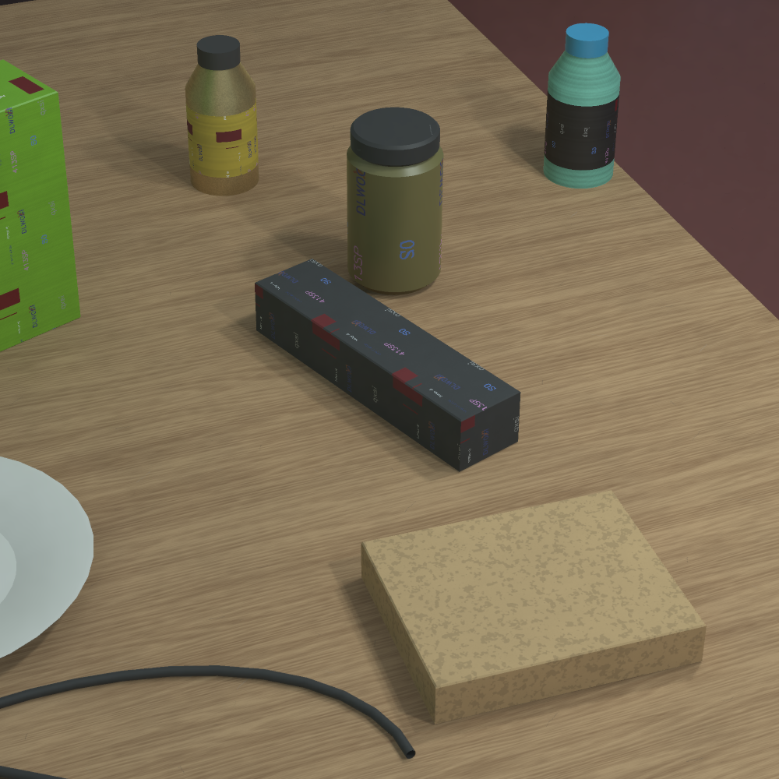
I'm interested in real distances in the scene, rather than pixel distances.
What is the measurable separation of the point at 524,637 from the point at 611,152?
1.742 feet

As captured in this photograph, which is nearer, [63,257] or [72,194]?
[63,257]

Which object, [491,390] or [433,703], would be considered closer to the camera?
[433,703]

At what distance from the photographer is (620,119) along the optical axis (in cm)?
310.2

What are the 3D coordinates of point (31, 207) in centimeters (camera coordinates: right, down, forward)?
(-22.1, -11.2, 122.4)

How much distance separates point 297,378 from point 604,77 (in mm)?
337

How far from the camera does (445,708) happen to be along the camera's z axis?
98.1 cm

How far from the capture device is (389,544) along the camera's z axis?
106.1 cm

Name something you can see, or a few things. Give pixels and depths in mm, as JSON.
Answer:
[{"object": "jar", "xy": [394, 200], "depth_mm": 1268}]

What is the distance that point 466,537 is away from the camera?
1.066m

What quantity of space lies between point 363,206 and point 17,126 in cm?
22.8

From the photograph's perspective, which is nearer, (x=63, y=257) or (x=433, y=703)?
(x=433, y=703)

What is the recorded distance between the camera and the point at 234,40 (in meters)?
1.389

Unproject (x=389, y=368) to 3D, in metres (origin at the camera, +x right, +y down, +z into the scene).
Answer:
(0.000, -0.012, 1.178)

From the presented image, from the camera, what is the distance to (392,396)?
1182mm

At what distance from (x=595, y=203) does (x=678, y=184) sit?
5.079ft

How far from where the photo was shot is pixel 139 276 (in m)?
1.334

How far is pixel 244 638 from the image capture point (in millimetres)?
1038
